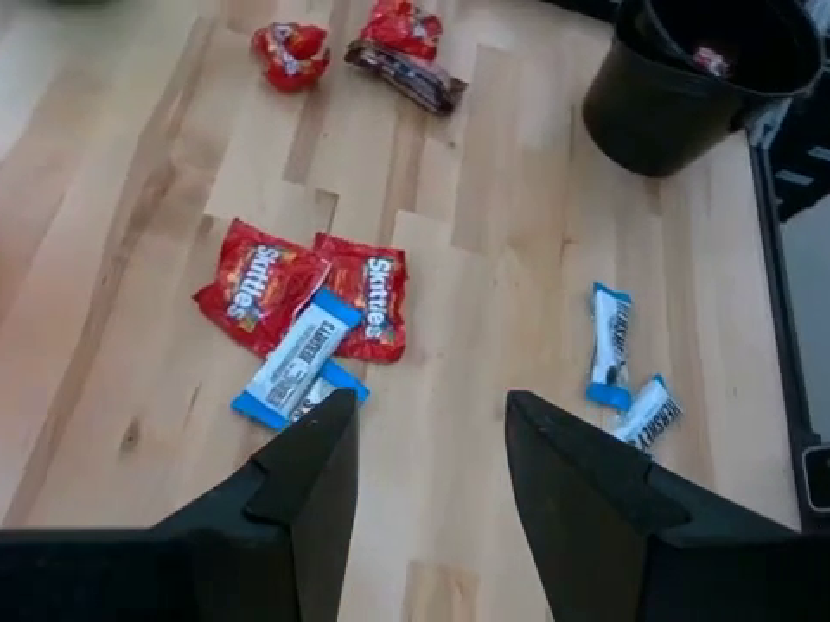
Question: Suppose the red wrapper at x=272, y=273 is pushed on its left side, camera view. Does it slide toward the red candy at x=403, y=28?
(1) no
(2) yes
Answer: 2

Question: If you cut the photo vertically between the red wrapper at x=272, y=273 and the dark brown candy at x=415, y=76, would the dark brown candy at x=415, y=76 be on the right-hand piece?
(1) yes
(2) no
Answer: 1

